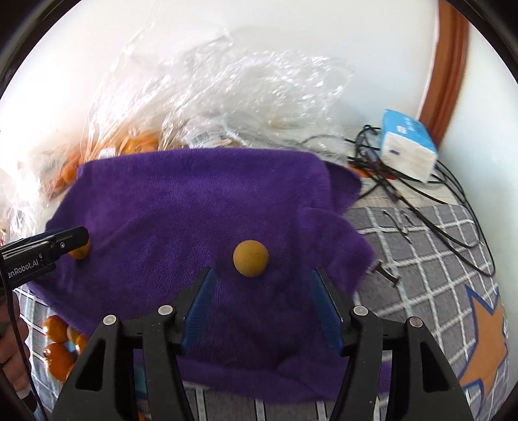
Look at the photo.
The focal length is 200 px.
Jaw opening for the dull yellow fruit at (251, 257) (mm)? A rough figure will do.

roughly 27mm

If I'm looking through this camera, how far away is the dull yellow fruit at (251, 257) (mm)? A rough figure will do.

roughly 140mm

